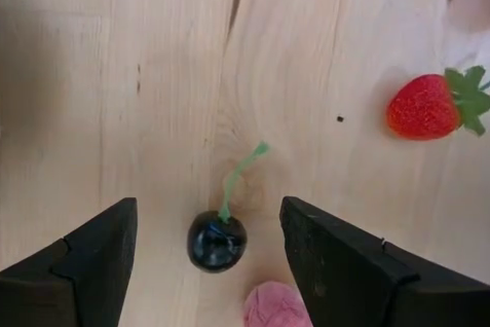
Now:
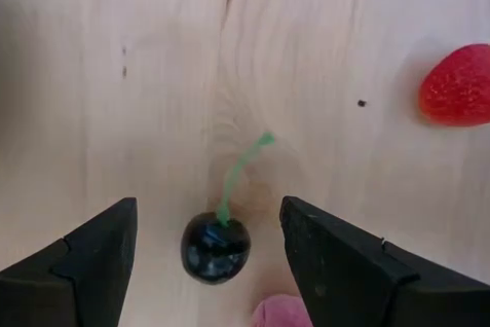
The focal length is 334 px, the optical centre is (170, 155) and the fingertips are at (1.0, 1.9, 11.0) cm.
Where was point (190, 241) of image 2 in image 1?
[195, 236]
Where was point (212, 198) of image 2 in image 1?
[212, 198]
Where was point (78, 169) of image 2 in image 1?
[94, 171]
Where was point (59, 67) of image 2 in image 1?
[79, 80]
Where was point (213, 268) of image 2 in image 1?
[215, 259]
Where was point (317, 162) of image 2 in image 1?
[304, 168]
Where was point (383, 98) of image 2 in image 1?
[358, 115]
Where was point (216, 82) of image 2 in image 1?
[218, 98]
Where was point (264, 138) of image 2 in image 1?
[260, 148]
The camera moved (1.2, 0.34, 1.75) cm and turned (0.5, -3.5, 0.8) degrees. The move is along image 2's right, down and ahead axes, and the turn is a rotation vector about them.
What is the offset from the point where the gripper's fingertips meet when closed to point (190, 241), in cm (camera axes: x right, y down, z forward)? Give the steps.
Same point in image 1: (195, 236)
Lens distortion: small
Corrected for the turn = (195, 236) rotated by (-0.5, 3.5, -0.8) degrees = (217, 239)
Parallax in x = 217 - 190 = 27 px
Pixels from centre = 217 - 170 = 47 px
Depth = (focal length * move right - pixels from centre * move ahead) / parallax = (334 * 1.2 - 47 * 1.75) / 27 = (400.8 - 82.25) / 27 = 318.55 / 27 = 11.8 cm
Right of the camera = (x - centre x) * depth / focal length = (190 - 170) * 11.8 / 334 = 0.7 cm
Down from the camera = (y - centre y) * depth / focal length = (241 - 155) * 11.8 / 334 = 3.0 cm
From the fingertips = (right, down, depth) - fingertips = (0.7, 3.0, 11.8) - (1.0, 1.9, 11.0) = (-0.3, 1.1, 0.8) cm
Between the fingers? maybe
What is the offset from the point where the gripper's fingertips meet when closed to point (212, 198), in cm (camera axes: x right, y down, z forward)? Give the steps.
Same point in image 1: (212, 198)
Lens distortion: small
Corrected for the turn = (212, 198) rotated by (-0.5, 3.5, -0.8) degrees = (234, 201)
Parallax in x = 234 - 212 = 22 px
Pixels from centre = 234 - 170 = 64 px
Depth = (focal length * move right - pixels from centre * move ahead) / parallax = (334 * 1.2 - 64 * 1.75) / 22 = (400.8 - 112) / 22 = 288.8 / 22 = 13.1 cm
Right of the camera = (x - centre x) * depth / focal length = (212 - 170) * 13.1 / 334 = 1.6 cm
Down from the camera = (y - centre y) * depth / focal length = (198 - 155) * 13.1 / 334 = 1.7 cm
From the fingertips = (right, down, depth) - fingertips = (1.6, 1.7, 13.1) - (1.0, 1.9, 11.0) = (0.6, -0.2, 2.1) cm
Between the fingers? no
